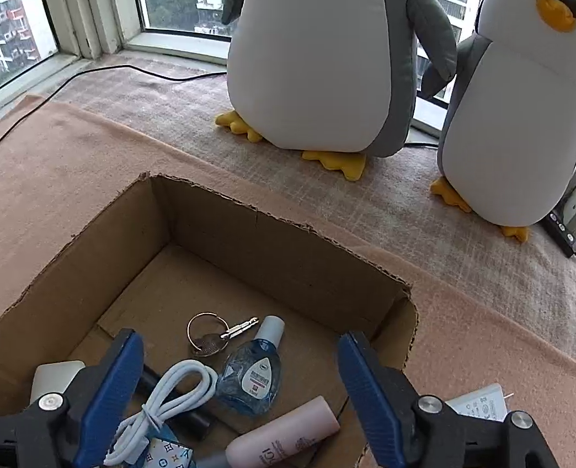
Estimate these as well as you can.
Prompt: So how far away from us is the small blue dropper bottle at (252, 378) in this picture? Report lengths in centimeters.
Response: 15.4 cm

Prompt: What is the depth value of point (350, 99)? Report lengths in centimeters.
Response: 24.6 cm

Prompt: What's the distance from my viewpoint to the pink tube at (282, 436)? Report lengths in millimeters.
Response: 136 mm

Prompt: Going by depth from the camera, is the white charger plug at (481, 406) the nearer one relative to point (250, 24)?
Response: yep

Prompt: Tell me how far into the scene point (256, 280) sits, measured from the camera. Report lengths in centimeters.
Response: 20.4 cm

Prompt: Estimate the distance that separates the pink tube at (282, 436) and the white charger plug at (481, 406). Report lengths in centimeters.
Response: 11.3 cm

